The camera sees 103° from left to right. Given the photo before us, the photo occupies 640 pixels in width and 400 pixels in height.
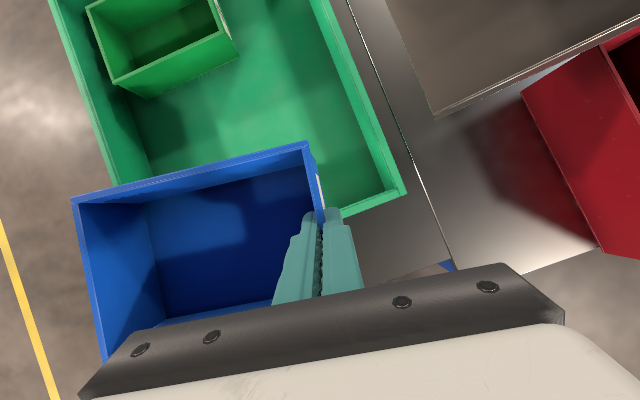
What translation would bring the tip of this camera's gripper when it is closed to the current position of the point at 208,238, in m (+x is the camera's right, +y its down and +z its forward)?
(-0.100, 0.015, 0.037)

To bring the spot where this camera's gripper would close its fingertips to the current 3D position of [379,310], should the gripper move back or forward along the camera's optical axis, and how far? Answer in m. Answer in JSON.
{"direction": "back", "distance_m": 0.122}

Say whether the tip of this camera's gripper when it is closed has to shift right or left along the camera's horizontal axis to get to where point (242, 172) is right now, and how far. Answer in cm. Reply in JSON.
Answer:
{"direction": "left", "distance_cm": 6.1}

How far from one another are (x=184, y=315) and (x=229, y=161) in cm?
15.2

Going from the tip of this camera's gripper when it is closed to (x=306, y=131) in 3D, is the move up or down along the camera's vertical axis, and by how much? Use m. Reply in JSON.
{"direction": "up", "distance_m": 0.118}

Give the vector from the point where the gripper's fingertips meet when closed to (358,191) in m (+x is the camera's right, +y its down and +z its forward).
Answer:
(0.052, -0.030, 0.183)

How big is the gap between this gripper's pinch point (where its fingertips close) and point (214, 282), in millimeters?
114

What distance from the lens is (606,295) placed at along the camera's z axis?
106.4cm

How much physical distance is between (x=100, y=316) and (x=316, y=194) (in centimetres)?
16.4

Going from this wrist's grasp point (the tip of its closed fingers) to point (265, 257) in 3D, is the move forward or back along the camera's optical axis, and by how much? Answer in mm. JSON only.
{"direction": "forward", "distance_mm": 32}

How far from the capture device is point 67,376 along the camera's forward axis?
1.286 m

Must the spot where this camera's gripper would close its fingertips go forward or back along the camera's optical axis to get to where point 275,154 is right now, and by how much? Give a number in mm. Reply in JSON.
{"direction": "back", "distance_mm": 26}

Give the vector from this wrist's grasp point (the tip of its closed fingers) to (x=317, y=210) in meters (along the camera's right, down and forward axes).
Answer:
(-0.005, -0.011, -0.029)

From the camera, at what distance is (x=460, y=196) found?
35.7cm

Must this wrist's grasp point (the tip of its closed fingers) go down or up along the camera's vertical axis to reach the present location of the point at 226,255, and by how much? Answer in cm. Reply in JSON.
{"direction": "down", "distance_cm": 3.0}

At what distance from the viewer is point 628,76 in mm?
336

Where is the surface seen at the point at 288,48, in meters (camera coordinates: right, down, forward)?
(-0.047, -0.224, 0.379)

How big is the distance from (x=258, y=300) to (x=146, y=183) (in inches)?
4.89

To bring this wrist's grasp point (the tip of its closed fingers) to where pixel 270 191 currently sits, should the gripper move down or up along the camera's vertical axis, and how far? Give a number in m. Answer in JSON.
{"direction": "up", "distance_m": 0.025}

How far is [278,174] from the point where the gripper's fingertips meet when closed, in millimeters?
63
